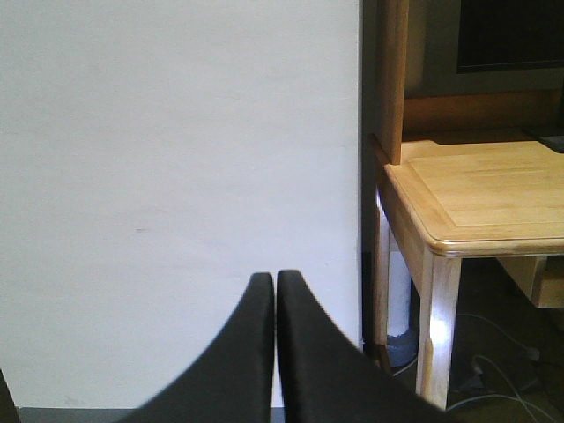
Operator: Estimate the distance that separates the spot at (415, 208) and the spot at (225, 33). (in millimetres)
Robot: About 427 millimetres, straight-line.
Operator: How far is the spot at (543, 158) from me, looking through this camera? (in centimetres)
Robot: It's about 80.3 centimetres away.
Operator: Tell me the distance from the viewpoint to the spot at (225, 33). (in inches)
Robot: Roughly 29.5 inches.
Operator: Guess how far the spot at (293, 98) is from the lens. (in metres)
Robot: Somewhere near 0.785 metres.
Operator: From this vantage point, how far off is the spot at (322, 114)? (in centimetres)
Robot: Close to 79.3 centimetres.
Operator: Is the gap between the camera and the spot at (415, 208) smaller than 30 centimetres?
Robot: no
